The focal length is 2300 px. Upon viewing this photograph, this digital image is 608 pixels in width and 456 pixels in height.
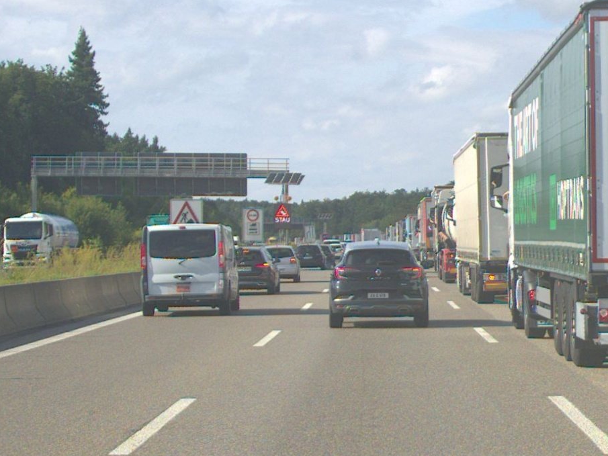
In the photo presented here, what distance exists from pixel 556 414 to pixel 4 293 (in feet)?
69.6

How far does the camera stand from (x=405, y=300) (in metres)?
40.0

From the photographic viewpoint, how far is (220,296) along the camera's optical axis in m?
48.3

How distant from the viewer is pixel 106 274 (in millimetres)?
52851

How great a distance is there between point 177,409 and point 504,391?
4062 millimetres

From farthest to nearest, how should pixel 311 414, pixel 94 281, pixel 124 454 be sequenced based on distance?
1. pixel 94 281
2. pixel 311 414
3. pixel 124 454

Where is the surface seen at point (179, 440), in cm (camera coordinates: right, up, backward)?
(-96, -163, -1776)

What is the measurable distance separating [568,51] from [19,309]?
18497mm

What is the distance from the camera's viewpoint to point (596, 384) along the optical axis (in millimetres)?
24020

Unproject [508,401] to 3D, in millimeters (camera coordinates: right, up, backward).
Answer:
(1936, -1629, -21678)

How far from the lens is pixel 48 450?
56.4 ft

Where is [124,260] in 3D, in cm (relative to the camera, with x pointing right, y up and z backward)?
(-470, -84, -6055)

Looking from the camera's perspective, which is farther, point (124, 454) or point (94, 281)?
point (94, 281)

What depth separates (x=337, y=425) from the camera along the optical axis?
1896 centimetres

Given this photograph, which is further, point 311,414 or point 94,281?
point 94,281

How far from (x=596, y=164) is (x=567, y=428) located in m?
6.29

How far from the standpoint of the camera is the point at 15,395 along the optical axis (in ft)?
77.5

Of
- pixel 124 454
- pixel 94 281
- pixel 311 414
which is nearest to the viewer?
pixel 124 454

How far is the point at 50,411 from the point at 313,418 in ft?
8.61

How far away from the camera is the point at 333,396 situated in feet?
74.3

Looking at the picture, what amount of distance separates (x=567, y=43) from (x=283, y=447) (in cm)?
856

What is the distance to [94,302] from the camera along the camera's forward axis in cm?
4959
